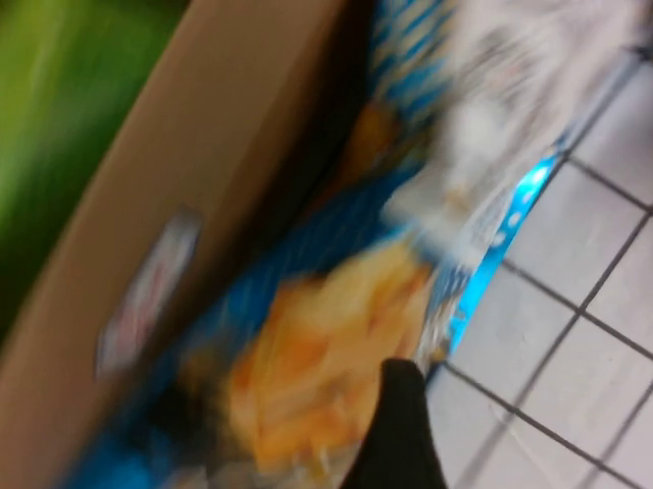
Which is at a greater distance from the camera, the point at [257, 201] or the point at [515, 52]? Reply in plain English. Answer: Of the point at [257, 201] and the point at [515, 52], the camera is farther from the point at [257, 201].
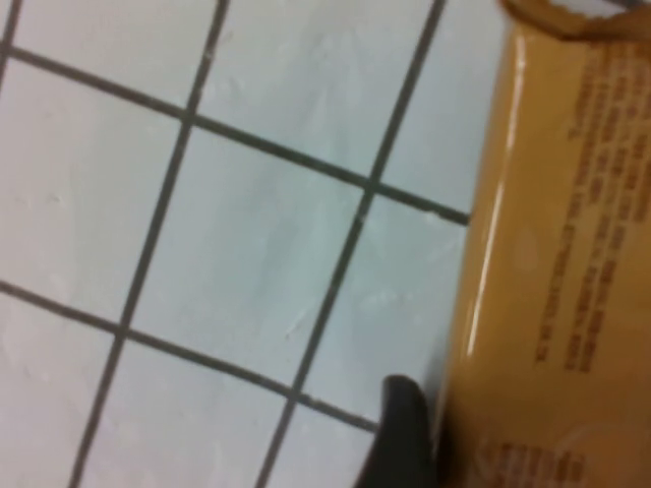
Which is at a greater distance from the camera, the point at [399, 448] or the point at [311, 368]? Reply in plain English. Answer: Of the point at [399, 448] and the point at [311, 368], the camera is farther from the point at [311, 368].
